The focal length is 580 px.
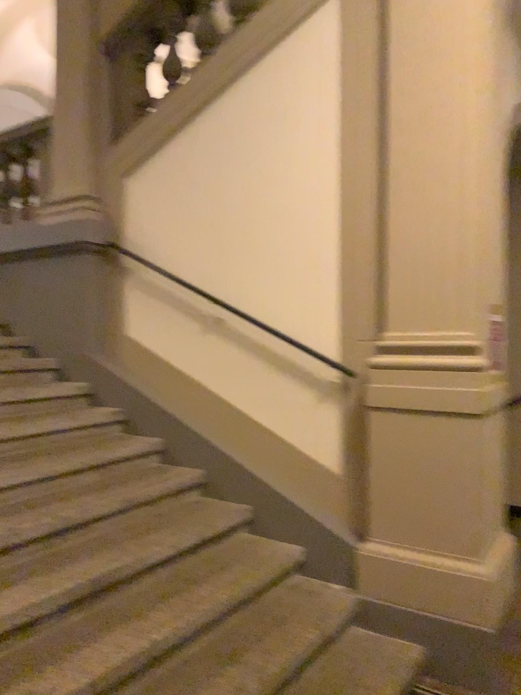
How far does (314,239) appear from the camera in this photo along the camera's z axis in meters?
3.09

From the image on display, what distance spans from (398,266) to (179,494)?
1.62 meters

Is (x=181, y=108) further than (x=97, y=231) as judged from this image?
No

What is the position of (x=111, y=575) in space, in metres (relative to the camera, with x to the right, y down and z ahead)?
(-0.61, 0.97, 2.37)

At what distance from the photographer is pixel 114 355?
3838 millimetres

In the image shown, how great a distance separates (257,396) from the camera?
3.31m

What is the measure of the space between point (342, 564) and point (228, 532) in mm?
586

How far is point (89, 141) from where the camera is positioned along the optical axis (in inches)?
158

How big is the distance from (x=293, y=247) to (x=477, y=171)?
3.35 feet

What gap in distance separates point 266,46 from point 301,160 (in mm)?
688

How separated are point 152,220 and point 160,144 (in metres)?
0.49

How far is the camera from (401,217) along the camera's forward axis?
9.06ft

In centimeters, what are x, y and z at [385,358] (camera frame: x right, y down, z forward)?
(59, 9, 270)

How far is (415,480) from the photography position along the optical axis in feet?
8.57

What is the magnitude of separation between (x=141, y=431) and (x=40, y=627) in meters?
1.59

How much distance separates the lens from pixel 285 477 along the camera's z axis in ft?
10.3

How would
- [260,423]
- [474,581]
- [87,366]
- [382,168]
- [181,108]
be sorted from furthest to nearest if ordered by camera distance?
[87,366] → [181,108] → [260,423] → [382,168] → [474,581]

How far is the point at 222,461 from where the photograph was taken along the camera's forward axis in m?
3.29

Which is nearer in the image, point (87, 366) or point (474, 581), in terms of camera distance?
point (474, 581)

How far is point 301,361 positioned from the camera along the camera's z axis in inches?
124

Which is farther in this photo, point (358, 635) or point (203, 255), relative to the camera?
point (203, 255)

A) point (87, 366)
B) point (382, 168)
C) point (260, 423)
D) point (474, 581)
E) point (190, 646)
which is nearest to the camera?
point (190, 646)

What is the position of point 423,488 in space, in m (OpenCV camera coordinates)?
(0.74, 0.67, 2.59)
